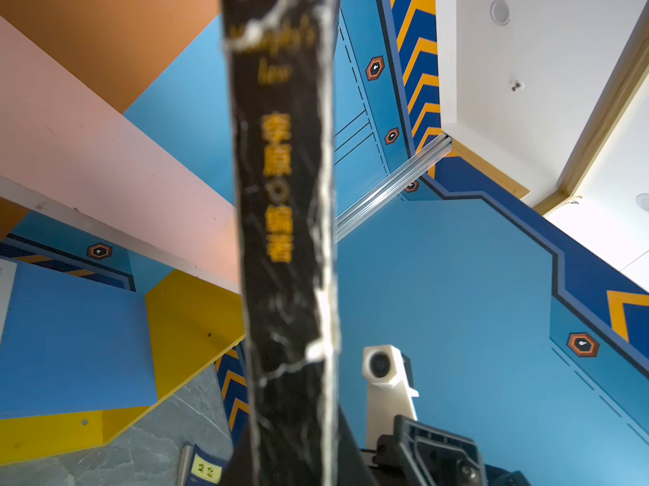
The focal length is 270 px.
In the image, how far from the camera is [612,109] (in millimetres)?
1552

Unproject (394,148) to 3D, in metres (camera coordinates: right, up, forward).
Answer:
(0.187, 0.245, 0.776)

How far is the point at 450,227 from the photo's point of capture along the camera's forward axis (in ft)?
2.517

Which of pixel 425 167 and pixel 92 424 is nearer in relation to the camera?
pixel 92 424

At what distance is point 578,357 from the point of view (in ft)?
1.913

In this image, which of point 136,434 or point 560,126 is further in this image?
point 560,126

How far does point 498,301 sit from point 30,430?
0.883 metres

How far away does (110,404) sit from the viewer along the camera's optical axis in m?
0.357

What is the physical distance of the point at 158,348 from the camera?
46.1 cm

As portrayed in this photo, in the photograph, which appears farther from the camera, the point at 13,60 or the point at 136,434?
the point at 136,434

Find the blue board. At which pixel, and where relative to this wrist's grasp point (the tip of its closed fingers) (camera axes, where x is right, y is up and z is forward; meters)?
(76, 333), offset (-0.354, -0.075, 0.272)

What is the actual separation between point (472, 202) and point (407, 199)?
0.537 feet

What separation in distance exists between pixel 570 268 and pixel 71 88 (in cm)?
88.3

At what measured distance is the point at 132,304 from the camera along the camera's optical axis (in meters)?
0.481

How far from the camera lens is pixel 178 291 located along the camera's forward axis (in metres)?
0.493

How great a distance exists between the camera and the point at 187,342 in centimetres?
44.2

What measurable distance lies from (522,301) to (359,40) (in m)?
0.612

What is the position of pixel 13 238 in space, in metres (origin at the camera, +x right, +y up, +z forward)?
(-0.555, 0.007, 0.428)
